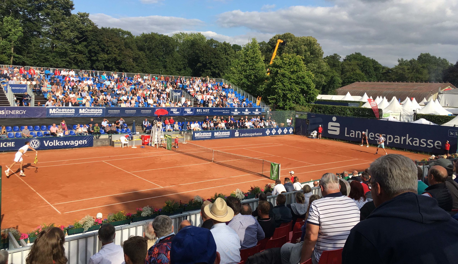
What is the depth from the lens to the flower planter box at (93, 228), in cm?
843.0
